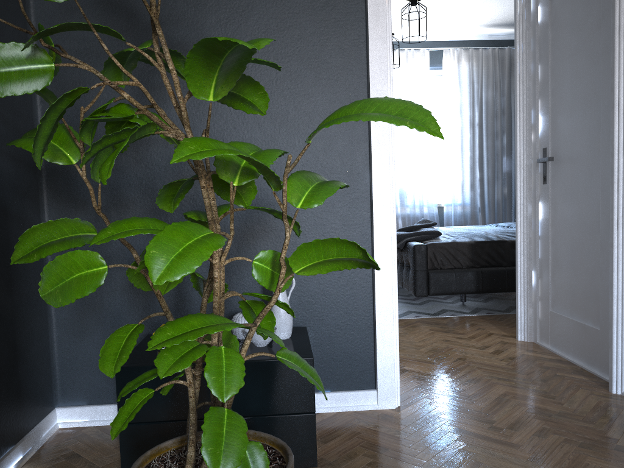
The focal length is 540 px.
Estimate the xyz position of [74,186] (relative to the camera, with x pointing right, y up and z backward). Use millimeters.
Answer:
(-979, 232, -2224)

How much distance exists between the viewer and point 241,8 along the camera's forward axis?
7.27 feet

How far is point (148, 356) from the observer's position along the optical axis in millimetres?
1873

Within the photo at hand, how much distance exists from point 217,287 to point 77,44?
1.54 meters

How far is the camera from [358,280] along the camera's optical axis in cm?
233

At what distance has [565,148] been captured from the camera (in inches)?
115

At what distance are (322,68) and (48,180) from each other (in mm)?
1220

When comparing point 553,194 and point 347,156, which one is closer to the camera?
point 347,156

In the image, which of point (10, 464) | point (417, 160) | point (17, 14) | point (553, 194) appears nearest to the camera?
point (10, 464)

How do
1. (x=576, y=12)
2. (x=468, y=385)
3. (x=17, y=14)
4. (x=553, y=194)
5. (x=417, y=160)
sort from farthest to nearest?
(x=417, y=160) → (x=553, y=194) → (x=576, y=12) → (x=468, y=385) → (x=17, y=14)

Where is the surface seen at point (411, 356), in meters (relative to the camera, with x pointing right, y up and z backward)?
(0.57, -0.66, -3.12)

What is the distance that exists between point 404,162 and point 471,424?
5071 millimetres

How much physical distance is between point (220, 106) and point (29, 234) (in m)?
1.11

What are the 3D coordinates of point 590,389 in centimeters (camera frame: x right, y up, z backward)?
(128, -68, -250)

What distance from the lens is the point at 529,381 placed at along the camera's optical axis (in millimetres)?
2621

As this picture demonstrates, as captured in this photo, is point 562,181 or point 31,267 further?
point 562,181

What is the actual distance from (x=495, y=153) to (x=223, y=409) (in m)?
6.50

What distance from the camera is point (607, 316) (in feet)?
8.49

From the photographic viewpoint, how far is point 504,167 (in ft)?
22.9

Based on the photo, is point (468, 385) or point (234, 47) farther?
point (468, 385)

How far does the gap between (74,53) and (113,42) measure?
0.54 feet

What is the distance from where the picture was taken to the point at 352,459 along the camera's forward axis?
6.22 feet

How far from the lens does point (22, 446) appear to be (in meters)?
1.96
